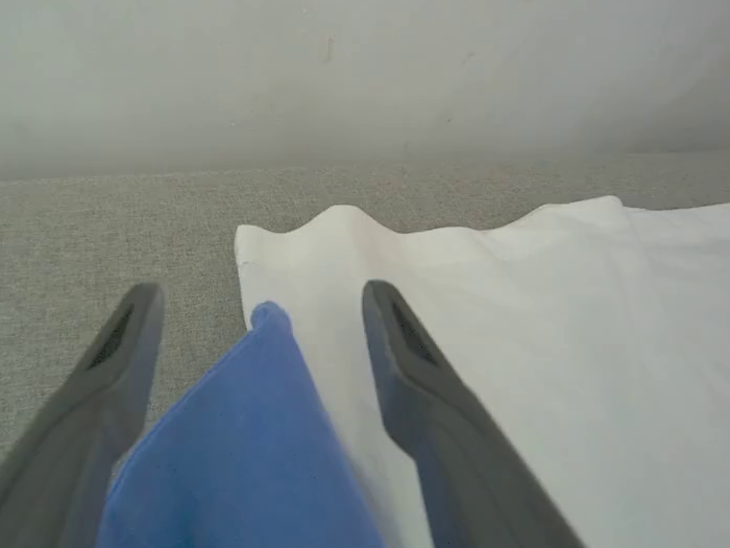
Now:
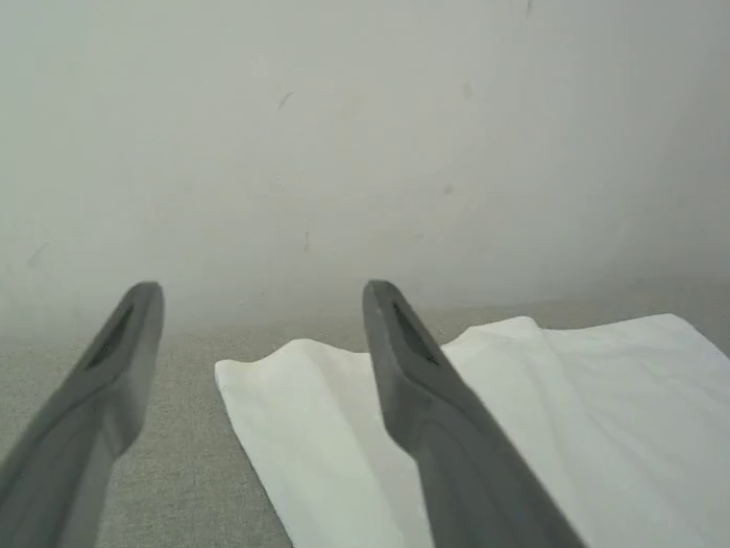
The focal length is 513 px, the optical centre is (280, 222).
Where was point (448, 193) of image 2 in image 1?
[523, 1]
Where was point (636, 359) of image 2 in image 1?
[725, 258]
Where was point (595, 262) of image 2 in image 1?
[652, 99]
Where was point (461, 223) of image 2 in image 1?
[524, 42]
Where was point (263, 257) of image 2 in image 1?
[270, 67]
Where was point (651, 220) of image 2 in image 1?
out of view
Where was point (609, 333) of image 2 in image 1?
[695, 218]
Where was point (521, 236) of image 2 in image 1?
[587, 63]
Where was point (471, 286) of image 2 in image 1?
[509, 116]
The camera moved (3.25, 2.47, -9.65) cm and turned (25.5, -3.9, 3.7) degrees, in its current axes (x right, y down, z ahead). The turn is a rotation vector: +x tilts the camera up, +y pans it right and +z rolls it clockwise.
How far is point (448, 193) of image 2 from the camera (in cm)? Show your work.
In image 1: (523, 1)
Lens distortion: small
With the camera's turn undone = (523, 1) rotated by (-25.5, 3.9, -3.7) degrees = (537, 224)
Parallax in x = 537 − 448 = 89 px
Pixels from centre = 537 − 280 = 257 px
Depth = (focal length × move right − pixels from centre × move ahead) / parallax = (513 × 3.25 − 257 × (-9.65)) / 89 = (1667.25 − (-2480.05)) / 89 = 4147.3 / 89 = 46.6 cm
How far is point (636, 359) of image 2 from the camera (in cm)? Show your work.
In image 1: (725, 258)
Lens distortion: too large to triangulate
Depth by eye ≈ 30.7 cm
